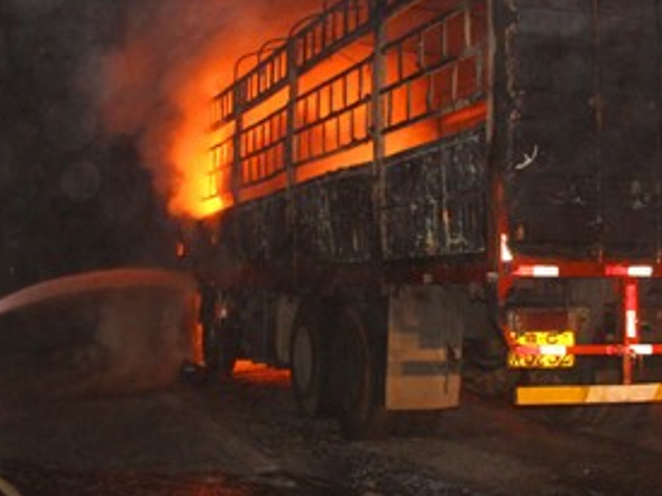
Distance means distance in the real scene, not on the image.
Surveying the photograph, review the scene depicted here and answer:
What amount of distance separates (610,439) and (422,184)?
8.89 feet

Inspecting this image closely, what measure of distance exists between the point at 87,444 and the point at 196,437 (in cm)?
87

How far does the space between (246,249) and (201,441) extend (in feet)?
12.1

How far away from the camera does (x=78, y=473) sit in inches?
292

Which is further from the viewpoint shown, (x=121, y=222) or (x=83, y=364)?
(x=121, y=222)

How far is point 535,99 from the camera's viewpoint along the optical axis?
6.56 m

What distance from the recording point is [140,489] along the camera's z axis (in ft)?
22.7

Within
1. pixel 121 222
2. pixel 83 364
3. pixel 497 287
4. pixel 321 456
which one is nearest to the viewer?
pixel 497 287

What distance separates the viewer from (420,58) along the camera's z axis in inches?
305

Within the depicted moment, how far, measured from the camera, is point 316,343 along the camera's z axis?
30.6 feet

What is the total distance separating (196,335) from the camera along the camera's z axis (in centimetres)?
1483

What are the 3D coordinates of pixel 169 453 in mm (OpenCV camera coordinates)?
(-1196, 1524, 8157)

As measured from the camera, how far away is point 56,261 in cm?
4849

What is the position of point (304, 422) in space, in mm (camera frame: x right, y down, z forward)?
(-232, 1524, 9628)

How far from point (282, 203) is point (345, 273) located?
2.03 m

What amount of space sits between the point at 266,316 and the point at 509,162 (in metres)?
5.07

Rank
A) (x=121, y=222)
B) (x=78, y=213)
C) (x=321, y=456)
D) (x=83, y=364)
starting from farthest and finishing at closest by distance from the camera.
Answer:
(x=78, y=213) → (x=121, y=222) → (x=83, y=364) → (x=321, y=456)

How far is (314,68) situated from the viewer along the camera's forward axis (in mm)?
10050

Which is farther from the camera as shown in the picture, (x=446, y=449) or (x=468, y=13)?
(x=446, y=449)

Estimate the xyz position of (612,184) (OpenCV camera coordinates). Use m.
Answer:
(1.74, -0.39, 6.79)

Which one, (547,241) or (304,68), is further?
(304,68)

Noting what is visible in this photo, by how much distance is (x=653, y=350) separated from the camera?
6904 mm

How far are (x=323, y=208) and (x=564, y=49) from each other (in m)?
3.41
